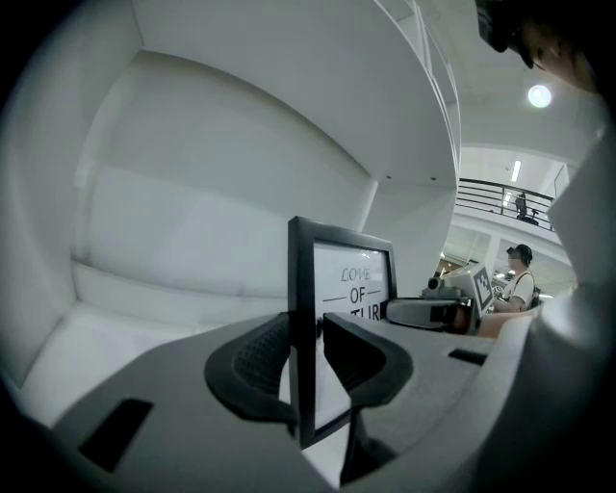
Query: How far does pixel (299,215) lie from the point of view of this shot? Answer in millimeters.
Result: 344
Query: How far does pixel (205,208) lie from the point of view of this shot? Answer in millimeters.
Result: 236
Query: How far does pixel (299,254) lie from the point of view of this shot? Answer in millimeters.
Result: 104
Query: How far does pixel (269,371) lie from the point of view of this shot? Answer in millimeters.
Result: 71
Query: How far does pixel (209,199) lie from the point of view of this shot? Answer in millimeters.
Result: 236
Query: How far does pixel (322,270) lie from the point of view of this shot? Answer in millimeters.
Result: 113
